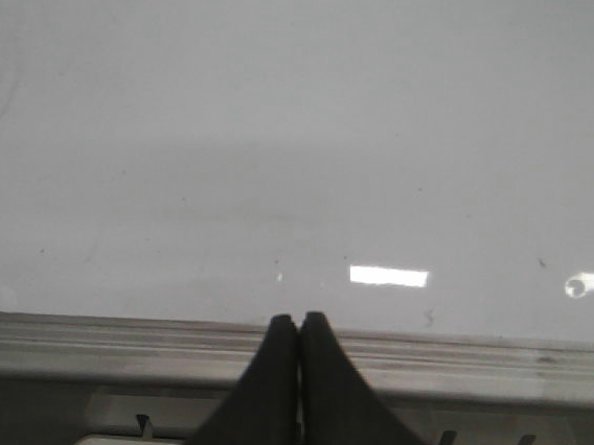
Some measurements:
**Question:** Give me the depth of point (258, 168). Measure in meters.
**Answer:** Roughly 0.172 m.

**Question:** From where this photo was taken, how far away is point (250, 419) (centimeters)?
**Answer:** It's about 7.5 cm away.

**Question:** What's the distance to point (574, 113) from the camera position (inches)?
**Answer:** Depth: 6.7 in.

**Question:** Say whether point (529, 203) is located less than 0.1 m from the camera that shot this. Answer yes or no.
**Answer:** no

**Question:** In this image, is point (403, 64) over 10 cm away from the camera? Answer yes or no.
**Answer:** yes

